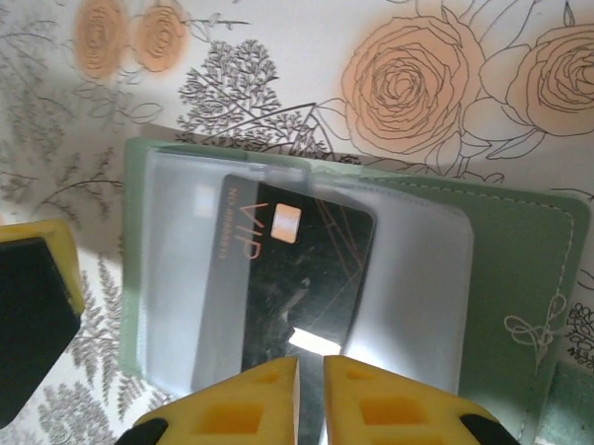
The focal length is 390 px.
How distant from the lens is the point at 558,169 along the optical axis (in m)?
0.092

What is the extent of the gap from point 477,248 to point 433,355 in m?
0.033

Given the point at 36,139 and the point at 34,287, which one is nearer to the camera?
the point at 34,287

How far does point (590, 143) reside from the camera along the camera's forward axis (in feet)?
0.292

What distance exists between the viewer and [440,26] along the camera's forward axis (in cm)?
10.4

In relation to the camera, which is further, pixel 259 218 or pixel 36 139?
pixel 36 139

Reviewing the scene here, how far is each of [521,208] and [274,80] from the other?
87 millimetres

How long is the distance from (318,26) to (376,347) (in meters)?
0.102

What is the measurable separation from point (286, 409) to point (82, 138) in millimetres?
177

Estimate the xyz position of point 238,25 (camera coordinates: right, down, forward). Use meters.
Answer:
(-0.021, -0.070, 0.138)

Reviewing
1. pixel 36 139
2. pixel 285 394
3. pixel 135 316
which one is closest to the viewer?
pixel 285 394

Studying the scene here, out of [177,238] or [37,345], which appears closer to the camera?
[37,345]

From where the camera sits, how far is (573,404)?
93 millimetres

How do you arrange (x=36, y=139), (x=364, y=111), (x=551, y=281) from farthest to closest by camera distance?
(x=36, y=139) → (x=364, y=111) → (x=551, y=281)

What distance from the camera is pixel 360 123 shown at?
4.63 inches

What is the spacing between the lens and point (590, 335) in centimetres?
9.1

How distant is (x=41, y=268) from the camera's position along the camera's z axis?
0.123 meters

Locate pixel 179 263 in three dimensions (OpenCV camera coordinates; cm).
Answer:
(-4.8, 1.7, 15.9)

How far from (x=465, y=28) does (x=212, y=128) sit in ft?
0.299

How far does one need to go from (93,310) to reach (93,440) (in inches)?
2.83

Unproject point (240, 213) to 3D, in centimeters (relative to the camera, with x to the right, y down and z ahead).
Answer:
(-2.0, -0.3, 13.8)

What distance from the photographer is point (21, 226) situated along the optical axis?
139 mm

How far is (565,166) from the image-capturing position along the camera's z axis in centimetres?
9.2
